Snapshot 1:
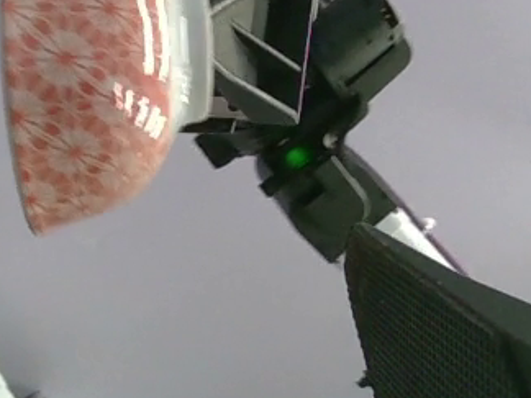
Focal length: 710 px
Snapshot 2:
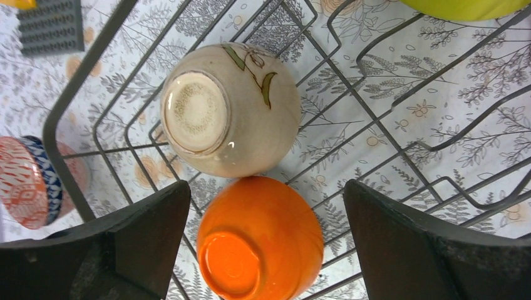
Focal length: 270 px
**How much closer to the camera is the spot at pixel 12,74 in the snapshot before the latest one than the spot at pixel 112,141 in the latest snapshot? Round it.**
7 in

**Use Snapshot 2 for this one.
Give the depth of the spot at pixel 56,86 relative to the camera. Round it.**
about 15 in

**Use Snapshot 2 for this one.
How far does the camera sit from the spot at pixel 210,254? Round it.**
about 8 in

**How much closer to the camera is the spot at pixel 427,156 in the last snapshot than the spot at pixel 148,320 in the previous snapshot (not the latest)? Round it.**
26 in

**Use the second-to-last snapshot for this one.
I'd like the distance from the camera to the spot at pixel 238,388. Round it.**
about 36 in

